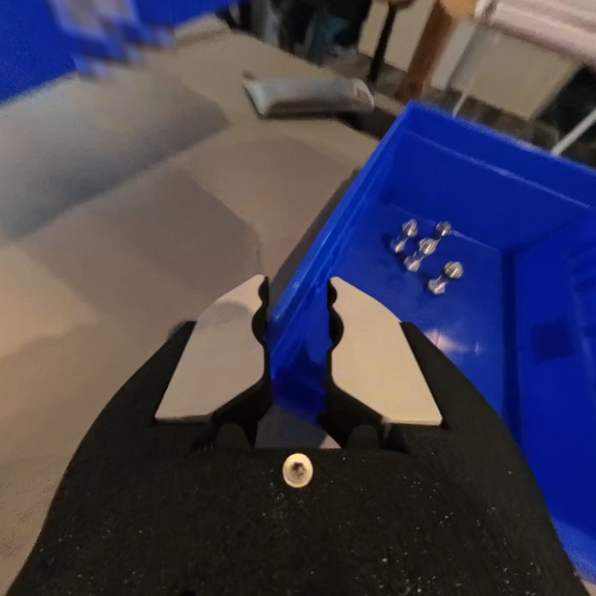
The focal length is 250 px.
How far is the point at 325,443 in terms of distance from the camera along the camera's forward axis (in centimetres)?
17.5

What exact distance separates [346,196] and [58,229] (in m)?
0.261

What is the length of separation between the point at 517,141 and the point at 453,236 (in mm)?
102

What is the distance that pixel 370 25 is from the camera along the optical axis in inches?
113.26

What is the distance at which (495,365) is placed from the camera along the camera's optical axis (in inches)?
8.76

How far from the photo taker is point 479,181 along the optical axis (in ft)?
0.866

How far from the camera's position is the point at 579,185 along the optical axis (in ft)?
0.763

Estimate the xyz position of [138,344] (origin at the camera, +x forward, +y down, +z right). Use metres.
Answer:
(0.190, 0.035, -0.121)

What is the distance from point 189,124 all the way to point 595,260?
0.474 metres

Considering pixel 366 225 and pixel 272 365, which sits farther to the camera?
pixel 366 225

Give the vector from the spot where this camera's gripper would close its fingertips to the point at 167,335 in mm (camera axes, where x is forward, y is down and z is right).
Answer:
(54, 39, -102)

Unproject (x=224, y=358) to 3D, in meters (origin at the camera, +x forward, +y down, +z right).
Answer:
(0.078, 0.019, -0.023)

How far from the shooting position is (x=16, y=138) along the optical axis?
0.923ft

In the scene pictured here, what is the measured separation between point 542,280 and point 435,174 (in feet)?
0.500

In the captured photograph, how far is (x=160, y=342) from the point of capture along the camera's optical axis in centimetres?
19.3

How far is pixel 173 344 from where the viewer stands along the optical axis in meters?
0.083

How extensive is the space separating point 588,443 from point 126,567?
0.240 m

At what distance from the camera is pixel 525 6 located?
0.835ft

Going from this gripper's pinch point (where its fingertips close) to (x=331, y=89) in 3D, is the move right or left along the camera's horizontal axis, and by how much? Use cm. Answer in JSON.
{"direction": "right", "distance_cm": 6.0}

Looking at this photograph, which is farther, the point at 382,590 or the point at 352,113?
the point at 352,113

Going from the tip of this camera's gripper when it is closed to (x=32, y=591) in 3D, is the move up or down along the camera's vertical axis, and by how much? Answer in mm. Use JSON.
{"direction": "down", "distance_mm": 55}

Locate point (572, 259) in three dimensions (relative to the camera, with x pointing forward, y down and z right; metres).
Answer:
(0.233, -0.036, 0.256)

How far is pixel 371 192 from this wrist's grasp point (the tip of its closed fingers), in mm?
152

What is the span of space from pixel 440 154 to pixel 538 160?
83mm

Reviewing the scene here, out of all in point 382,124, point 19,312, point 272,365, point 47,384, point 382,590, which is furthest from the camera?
point 382,124

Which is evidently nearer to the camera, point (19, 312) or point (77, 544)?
point (77, 544)

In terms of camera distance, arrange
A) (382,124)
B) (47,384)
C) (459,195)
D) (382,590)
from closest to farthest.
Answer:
(382,590), (47,384), (459,195), (382,124)
